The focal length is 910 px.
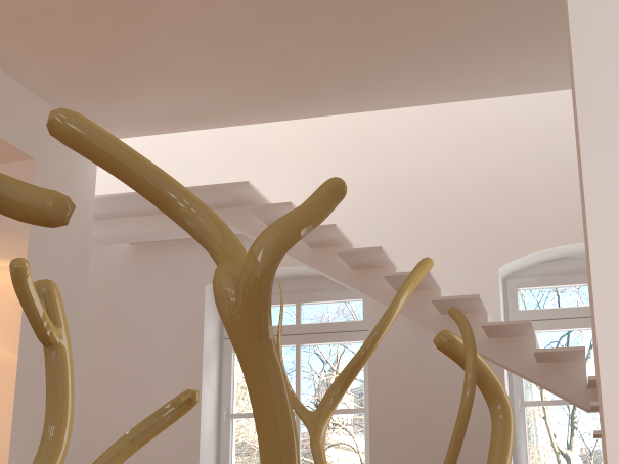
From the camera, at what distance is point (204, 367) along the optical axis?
7046 millimetres

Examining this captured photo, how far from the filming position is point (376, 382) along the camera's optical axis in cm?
659

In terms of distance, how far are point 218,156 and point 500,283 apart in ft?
8.27

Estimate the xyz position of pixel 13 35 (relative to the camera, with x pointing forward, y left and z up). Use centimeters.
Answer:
(499, 157, 105)

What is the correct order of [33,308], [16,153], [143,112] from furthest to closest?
1. [143,112]
2. [16,153]
3. [33,308]

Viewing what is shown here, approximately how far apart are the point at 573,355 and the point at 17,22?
3626mm

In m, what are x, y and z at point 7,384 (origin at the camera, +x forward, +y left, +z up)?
(5.25, 1.69, -0.86)

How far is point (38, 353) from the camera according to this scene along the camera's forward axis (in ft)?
18.0

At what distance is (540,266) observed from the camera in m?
6.83

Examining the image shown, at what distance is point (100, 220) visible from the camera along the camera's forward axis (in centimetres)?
685

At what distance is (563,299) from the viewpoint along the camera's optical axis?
8423 millimetres

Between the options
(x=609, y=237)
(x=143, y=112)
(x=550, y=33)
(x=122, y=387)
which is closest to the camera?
(x=609, y=237)

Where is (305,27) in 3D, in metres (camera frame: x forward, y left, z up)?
(4.84, 0.02, 1.09)

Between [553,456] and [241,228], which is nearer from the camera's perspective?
[241,228]

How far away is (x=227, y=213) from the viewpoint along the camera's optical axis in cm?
657

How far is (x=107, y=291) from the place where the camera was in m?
7.44

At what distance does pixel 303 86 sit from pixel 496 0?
4.63 feet

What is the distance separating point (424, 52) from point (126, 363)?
360 centimetres

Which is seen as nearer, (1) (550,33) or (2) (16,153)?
(1) (550,33)

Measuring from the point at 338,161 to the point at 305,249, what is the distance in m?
1.12

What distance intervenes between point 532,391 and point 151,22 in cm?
518

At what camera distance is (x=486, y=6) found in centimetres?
461

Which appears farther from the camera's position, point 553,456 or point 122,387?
point 553,456
